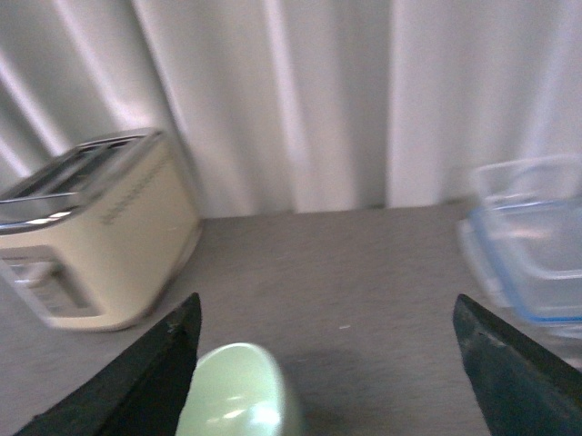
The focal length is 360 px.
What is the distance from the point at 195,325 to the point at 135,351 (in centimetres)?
2.0

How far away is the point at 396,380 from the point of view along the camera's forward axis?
1.066 ft

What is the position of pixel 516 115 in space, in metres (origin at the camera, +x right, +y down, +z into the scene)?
(0.285, -0.135, 0.453)

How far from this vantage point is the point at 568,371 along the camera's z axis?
0.070 metres

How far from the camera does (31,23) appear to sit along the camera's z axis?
0.463m

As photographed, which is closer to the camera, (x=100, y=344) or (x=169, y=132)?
(x=100, y=344)

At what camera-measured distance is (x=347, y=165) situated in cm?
52.7

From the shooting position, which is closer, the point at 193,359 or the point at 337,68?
the point at 193,359

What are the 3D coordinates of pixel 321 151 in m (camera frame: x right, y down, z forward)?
(0.042, -0.101, 0.513)

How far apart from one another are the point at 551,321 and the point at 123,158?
48.1 cm

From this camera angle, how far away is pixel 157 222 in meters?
0.478

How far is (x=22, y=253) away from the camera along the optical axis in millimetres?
365

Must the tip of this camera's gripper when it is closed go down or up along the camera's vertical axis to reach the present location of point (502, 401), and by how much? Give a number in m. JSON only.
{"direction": "down", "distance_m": 0.018}

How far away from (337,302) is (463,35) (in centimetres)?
33.2

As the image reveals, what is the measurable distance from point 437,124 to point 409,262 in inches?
7.19

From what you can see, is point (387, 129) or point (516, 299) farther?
point (387, 129)

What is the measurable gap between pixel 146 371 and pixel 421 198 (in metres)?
0.518

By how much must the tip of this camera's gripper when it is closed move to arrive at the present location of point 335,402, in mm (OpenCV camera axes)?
(31, 138, 220)

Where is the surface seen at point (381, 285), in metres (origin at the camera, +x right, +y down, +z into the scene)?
(0.104, 0.073, 0.418)

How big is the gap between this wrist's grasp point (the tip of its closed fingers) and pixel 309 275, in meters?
0.360

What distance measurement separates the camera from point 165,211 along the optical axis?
0.499 metres

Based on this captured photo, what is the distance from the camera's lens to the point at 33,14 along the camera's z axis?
1.499 ft

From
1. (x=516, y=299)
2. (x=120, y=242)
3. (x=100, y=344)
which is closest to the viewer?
(x=516, y=299)

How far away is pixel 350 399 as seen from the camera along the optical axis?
321 millimetres

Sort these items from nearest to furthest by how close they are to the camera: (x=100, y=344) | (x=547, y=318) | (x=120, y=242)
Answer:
1. (x=547, y=318)
2. (x=120, y=242)
3. (x=100, y=344)

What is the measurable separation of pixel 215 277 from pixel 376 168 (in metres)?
0.282

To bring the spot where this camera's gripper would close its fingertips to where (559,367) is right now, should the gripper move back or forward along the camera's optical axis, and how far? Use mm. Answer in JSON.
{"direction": "back", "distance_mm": 29}
